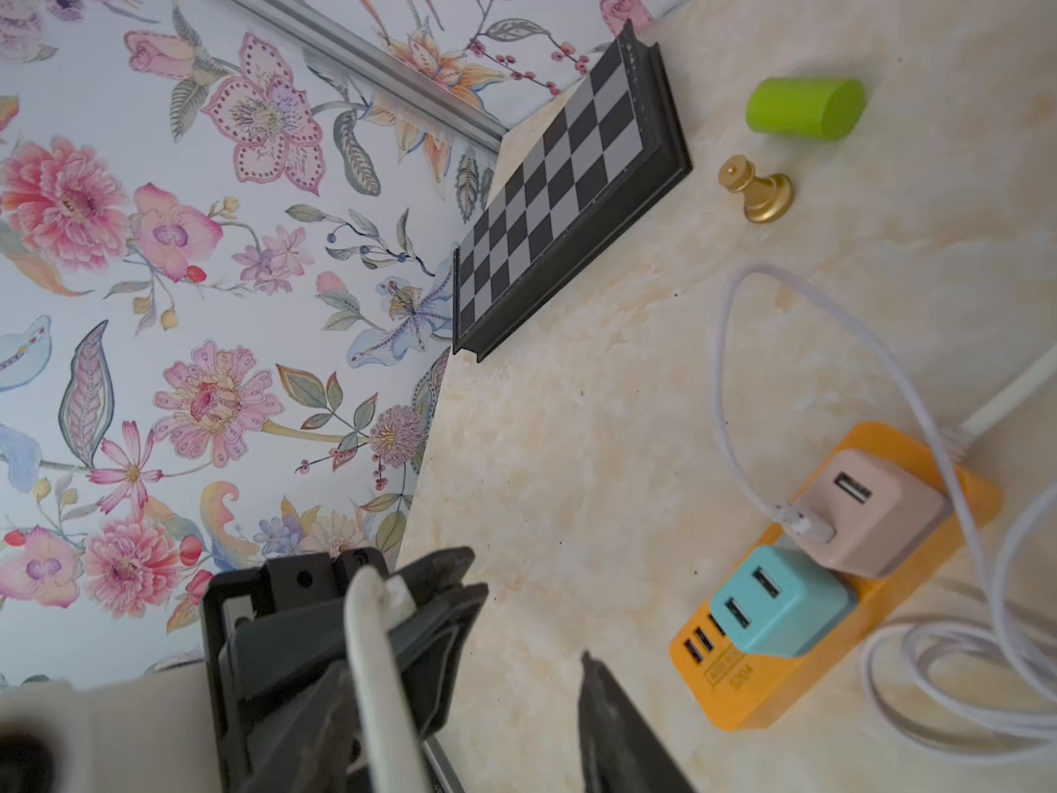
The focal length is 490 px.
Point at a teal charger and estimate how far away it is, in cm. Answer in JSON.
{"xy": [779, 604], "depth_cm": 19.6}
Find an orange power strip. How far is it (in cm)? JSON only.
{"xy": [745, 688], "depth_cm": 24.0}
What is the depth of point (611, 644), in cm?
35.6
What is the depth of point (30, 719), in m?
0.106
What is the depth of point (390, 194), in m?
0.712
